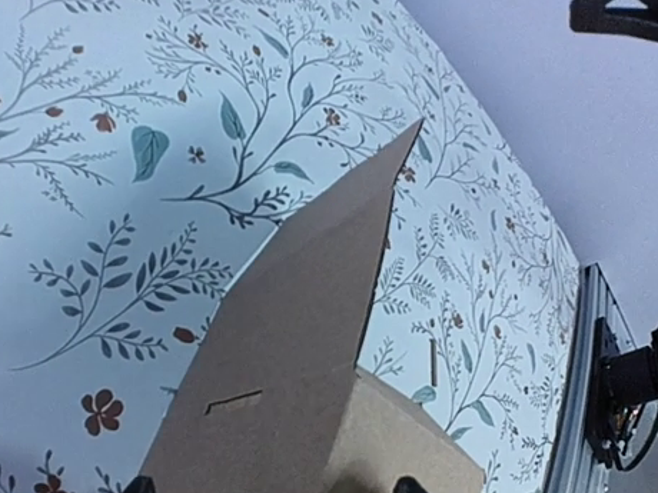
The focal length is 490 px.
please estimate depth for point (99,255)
17.9 cm
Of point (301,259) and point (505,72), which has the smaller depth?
Point (301,259)
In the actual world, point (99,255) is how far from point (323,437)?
12.9 cm
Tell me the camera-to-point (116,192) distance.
19.5 cm
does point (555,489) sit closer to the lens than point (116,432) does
No
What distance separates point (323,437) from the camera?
9.4 cm
